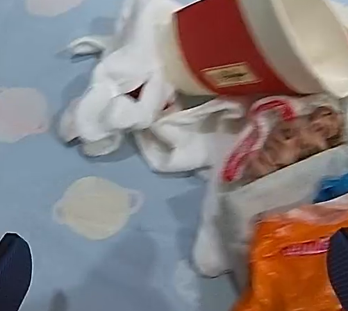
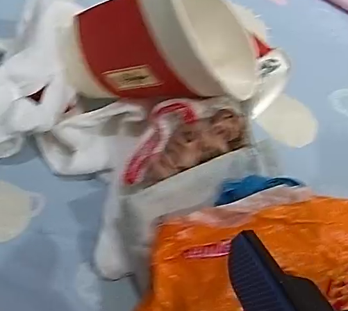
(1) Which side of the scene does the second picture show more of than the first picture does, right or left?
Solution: Right.
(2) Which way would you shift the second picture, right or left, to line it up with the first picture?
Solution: Right.
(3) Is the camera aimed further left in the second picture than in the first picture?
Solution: No.
